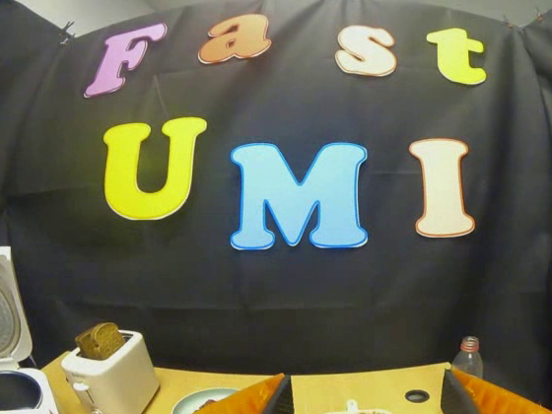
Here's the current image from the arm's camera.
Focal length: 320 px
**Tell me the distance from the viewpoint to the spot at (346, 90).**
83.9 cm

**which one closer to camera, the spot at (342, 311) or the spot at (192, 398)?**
the spot at (192, 398)

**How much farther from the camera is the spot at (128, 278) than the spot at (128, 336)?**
21.2 cm

